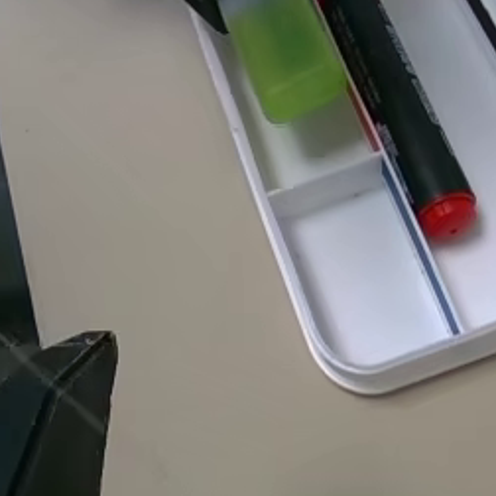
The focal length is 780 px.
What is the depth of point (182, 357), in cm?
22.3
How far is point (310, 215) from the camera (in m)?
0.231
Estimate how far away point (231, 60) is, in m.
0.258
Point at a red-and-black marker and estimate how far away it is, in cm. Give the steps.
Pixel: (378, 63)
Edges: (359, 91), (411, 67)
Size in pixels = sqrt((411 - 359)**2 + (91 - 67)**2) = 57 px
True size ~ 1.7 cm
Distance from the camera = focal length * true size / size in pixels = 780 * 1.7 / 57 = 23.3 cm
